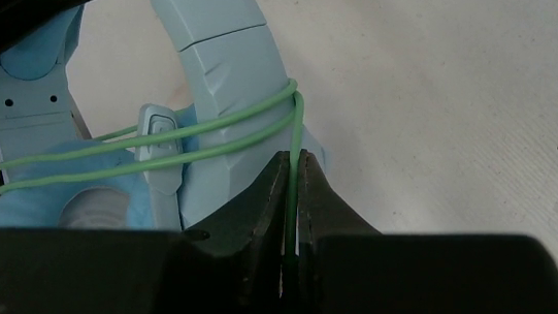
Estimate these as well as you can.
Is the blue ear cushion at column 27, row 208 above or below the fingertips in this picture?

below

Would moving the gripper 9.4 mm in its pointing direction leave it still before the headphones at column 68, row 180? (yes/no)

yes

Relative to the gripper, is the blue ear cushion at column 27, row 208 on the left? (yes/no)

yes

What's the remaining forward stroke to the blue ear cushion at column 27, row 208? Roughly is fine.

11 mm

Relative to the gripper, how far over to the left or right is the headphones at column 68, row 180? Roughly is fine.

left by 121 mm

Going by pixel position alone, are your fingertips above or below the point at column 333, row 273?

above

